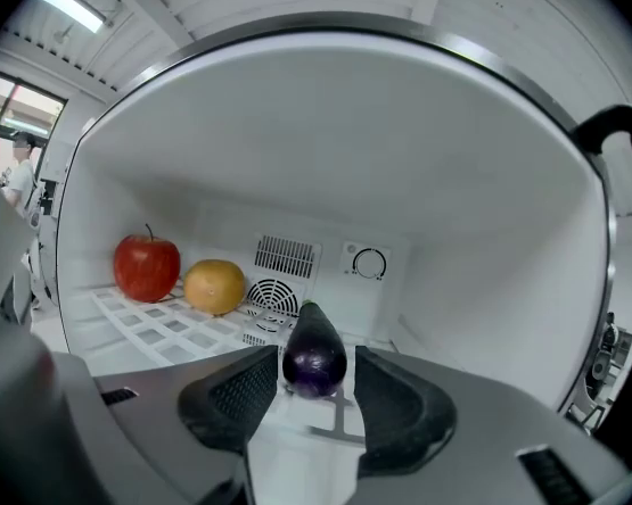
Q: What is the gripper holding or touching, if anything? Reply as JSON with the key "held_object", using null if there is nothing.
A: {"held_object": "eggplant"}
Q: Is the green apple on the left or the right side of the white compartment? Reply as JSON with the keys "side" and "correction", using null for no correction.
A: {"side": "left", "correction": "The apple is red, not green."}
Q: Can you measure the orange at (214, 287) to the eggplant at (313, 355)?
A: 118mm
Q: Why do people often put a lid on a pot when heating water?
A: A lid traps heat, so the water boils faster.
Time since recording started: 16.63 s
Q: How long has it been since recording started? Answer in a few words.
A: 16.63 seconds
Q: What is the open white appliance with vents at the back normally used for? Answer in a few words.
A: Keeping food cold
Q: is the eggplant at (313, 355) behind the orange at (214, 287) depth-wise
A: no
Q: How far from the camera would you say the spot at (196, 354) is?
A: 103mm
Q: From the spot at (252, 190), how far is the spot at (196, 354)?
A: 162mm
